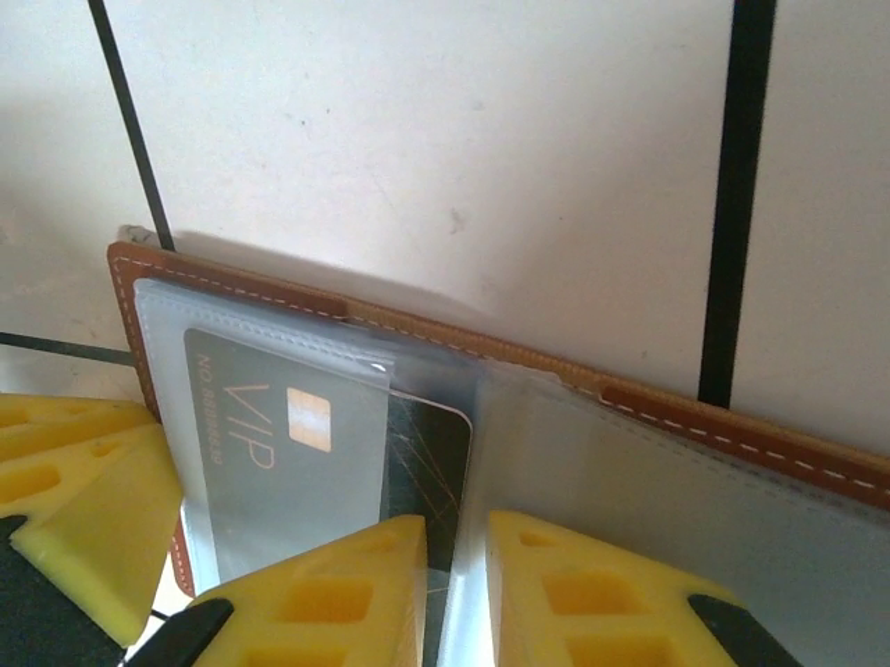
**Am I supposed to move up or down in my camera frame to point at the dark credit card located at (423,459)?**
Up.

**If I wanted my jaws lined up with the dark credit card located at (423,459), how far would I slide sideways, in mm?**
Left 5 mm.

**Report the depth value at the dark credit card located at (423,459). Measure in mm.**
~87 mm.

